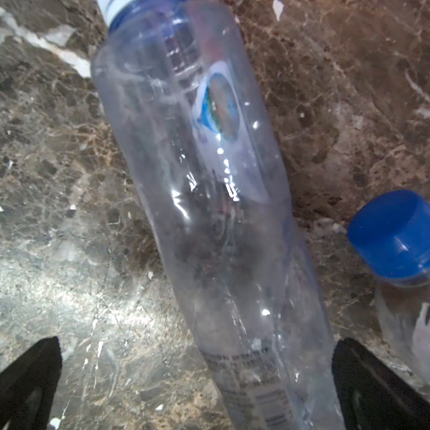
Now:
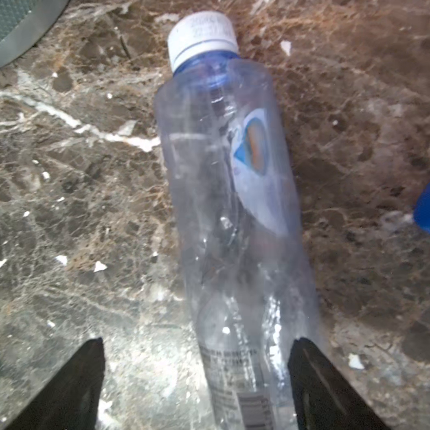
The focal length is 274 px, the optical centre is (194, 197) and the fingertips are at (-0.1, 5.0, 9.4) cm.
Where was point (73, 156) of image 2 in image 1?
out of view
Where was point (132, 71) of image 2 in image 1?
out of view
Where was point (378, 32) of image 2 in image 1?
[367, 33]
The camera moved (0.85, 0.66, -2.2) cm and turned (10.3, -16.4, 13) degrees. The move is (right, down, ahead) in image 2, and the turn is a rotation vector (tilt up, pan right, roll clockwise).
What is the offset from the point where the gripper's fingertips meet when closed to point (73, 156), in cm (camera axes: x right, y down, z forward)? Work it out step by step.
Match in image 1: out of view, so can't triangulate
Depth ≈ 18.3 cm
Right of the camera = (x − centre x) × depth / focal length = (73 − 194) × 18.3 / 274 = -8.1 cm
Down from the camera = (y − centre y) × depth / focal length = (156 − 197) × 18.3 / 274 = -2.7 cm
Offset = (right, down, depth) − fingertips = (-8.1, -2.7, 18.3) − (-0.1, 5.0, 9.4) = (-8.0, -7.7, 8.9) cm
Between the fingers? no
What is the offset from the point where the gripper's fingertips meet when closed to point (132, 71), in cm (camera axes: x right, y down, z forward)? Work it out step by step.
Match in image 1: out of view, so can't triangulate
Depth ≈ 17.4 cm
Right of the camera ≈ -4.0 cm
Down from the camera ≈ -7.5 cm
Offset = (right, down, depth) − fingertips = (-4.0, -7.5, 17.4) − (-0.1, 5.0, 9.4) = (-3.9, -12.5, 8.0) cm
Between the fingers? no
